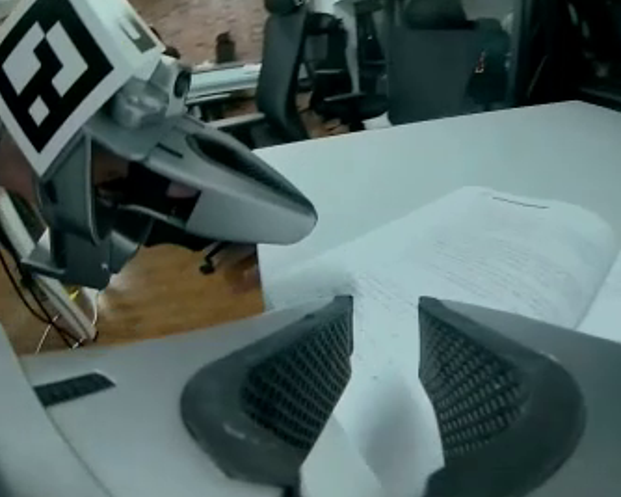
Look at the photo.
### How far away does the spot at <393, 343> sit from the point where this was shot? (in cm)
18.6 cm

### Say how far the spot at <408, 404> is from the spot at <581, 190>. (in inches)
13.2 in

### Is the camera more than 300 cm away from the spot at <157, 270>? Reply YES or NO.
NO

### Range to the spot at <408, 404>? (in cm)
15.4 cm

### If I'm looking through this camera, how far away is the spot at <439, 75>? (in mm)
983 mm

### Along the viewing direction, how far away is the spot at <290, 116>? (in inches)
40.6 in

